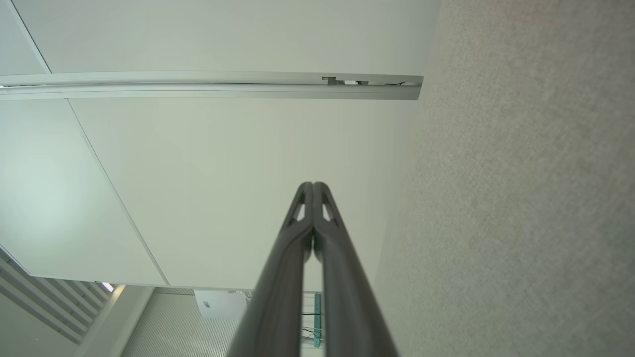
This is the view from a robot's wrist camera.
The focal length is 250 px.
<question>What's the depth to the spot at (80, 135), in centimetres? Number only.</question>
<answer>74.2</answer>
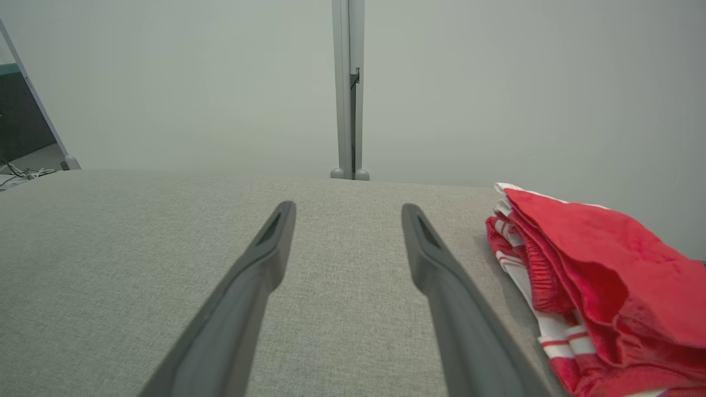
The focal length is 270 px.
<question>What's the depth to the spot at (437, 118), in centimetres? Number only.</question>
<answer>65.5</answer>
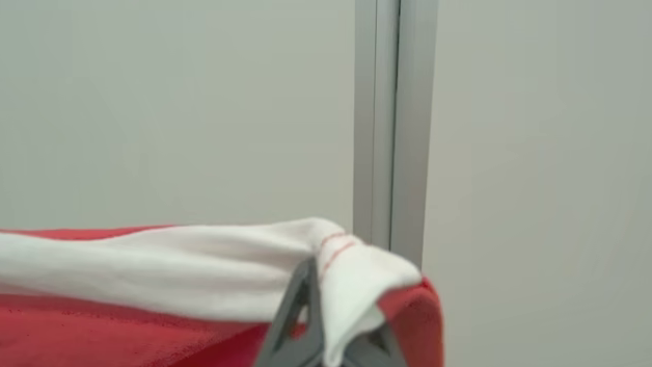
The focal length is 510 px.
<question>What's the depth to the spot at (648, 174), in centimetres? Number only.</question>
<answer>42.4</answer>
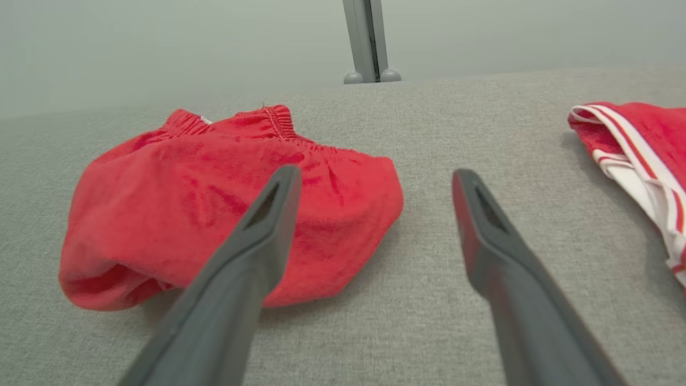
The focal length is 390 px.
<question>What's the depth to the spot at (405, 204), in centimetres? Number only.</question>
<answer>26.0</answer>
